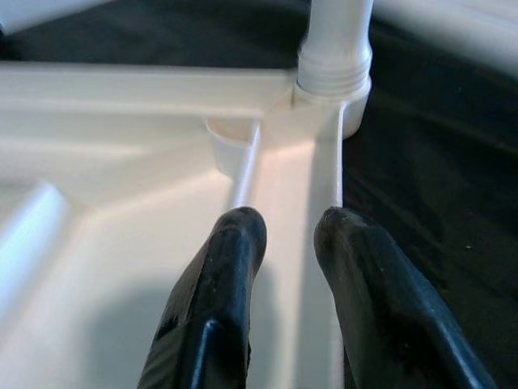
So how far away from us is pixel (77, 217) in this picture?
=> roughly 201 mm
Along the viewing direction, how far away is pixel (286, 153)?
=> roughly 215 mm
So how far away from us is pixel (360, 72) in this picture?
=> roughly 209 mm
